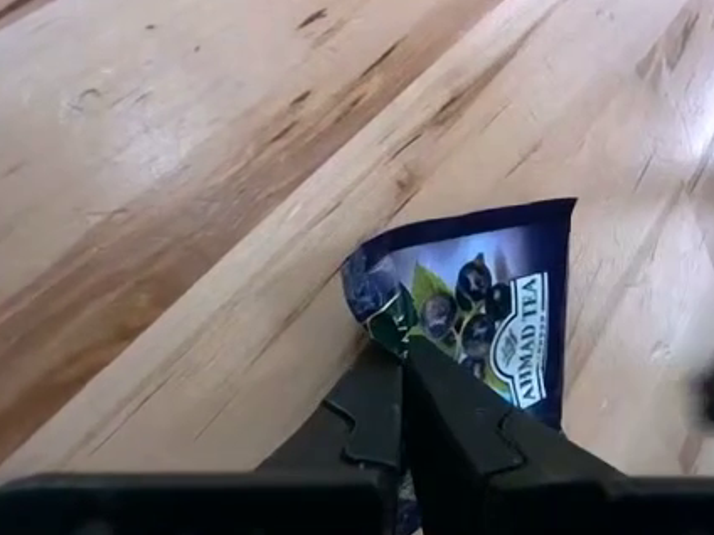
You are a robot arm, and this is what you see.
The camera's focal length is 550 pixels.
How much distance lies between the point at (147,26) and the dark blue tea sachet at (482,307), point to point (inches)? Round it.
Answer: about 3 in
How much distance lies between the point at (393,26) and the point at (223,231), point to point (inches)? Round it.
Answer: about 2 in
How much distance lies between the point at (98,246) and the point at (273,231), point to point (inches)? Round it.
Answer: about 1 in
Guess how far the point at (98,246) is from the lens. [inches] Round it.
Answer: about 3 in
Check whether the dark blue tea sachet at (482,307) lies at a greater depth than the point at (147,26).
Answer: yes
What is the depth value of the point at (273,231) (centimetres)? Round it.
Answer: about 10 cm
